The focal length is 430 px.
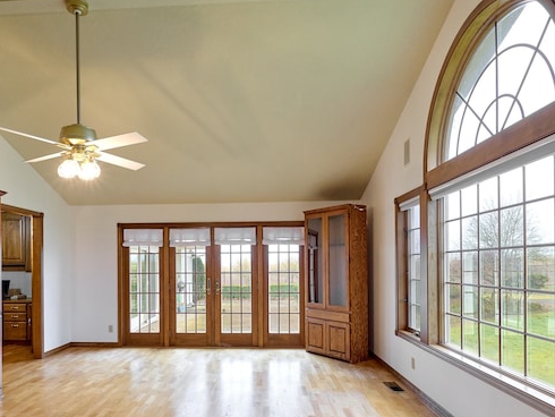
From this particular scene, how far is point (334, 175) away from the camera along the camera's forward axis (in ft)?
20.6

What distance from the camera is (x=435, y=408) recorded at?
3937mm

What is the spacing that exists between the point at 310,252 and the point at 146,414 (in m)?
3.49

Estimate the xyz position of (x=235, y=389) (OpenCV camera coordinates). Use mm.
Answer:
(-463, 1957, 4577)

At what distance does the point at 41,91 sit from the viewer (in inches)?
179

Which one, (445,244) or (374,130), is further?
(374,130)

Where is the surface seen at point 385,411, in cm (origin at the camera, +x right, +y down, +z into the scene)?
(99, 187, 396)

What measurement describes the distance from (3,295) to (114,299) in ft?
7.51

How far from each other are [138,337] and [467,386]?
16.8ft

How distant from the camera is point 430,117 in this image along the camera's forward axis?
415 cm

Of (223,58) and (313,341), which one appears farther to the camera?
(313,341)

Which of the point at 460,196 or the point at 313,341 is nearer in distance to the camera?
the point at 460,196

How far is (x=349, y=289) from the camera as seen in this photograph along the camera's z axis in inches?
235

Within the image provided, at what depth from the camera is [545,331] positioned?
9.10ft

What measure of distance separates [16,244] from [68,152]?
517 centimetres

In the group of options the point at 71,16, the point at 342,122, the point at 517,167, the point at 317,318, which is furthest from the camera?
the point at 317,318

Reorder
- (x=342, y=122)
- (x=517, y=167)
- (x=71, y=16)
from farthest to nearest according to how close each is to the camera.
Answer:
(x=342, y=122), (x=71, y=16), (x=517, y=167)

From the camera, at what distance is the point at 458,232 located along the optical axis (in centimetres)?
395

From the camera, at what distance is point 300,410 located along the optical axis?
155 inches

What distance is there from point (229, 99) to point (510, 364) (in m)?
3.57

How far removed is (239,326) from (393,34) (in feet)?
15.6

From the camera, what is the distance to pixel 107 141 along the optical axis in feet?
9.87

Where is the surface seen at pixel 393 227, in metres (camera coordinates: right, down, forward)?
(1.39, 0.23, 5.29)
